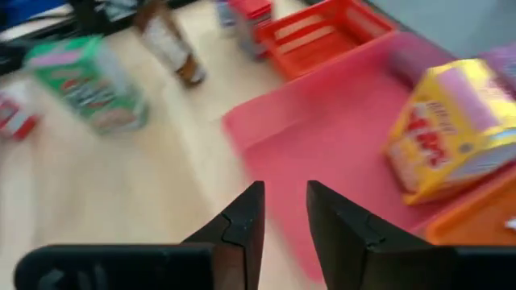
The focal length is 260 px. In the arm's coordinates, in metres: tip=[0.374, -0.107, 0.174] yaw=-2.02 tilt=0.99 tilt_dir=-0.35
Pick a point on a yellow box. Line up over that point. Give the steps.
Yellow box: pixel (452, 143)
Where the gripper would land: (298, 270)
Gap right in the image ≈ 0.121 m
Gap up in the image ≈ 0.064 m
Image right, in the arm's axes = (cos(yaw), sin(yaw)) = (cos(-2.02), sin(-2.02)) = (-0.434, -0.901)
Image up, in the arm's axes = (-sin(yaw), cos(yaw)) = (0.901, -0.434)
Move = gap right · image right + gap up · image up = 0.121 · (-0.434, -0.901) + 0.064 · (0.901, -0.434) = (0.005, -0.137) m
New position = tip + move = (0.374, -0.107) + (0.005, -0.137) = (0.379, -0.244) m
Length of the move = √(0.005² + (-0.137)²) = 0.137 m
Lined up to begin with (within 0.02 m)? 0.137 ≥ 0.02, so no
